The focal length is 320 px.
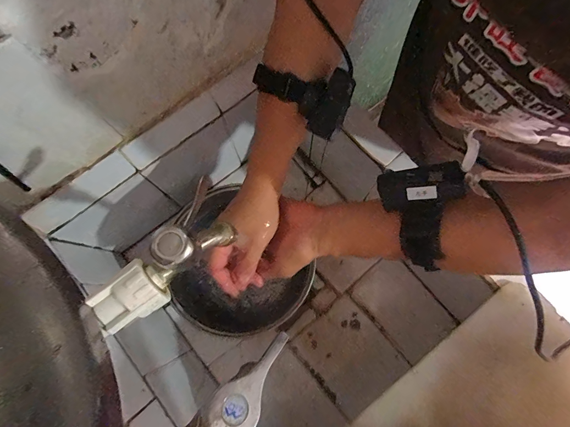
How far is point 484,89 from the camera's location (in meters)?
0.291

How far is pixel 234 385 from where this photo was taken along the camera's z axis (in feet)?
0.616

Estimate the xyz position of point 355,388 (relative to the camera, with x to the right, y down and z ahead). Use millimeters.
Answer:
(130, 321, 583)

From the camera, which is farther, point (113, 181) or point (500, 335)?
point (113, 181)

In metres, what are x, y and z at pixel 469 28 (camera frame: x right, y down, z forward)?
(0.151, -0.152, 0.257)

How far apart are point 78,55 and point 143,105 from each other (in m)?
0.099

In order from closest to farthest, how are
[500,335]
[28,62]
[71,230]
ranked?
[28,62]
[500,335]
[71,230]

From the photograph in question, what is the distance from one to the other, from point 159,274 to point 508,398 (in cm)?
42.7

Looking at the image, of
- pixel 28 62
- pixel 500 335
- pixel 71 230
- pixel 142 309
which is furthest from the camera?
pixel 71 230

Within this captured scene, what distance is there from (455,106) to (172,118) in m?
0.371

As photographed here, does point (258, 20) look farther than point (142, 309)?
Yes

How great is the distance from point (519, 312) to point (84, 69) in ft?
1.882

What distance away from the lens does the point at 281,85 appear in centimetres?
34.1

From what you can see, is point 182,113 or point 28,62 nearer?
point 28,62

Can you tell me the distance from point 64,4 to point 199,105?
0.681 ft

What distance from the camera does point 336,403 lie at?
57.9cm

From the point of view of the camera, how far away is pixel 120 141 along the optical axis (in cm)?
44.6

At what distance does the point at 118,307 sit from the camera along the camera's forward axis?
233 mm

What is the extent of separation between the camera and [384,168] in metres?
0.473

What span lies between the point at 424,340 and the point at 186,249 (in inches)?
21.07

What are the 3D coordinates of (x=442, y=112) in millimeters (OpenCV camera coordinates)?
(203, -130, 404)

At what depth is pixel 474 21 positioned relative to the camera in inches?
9.77

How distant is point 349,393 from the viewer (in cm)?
58.2
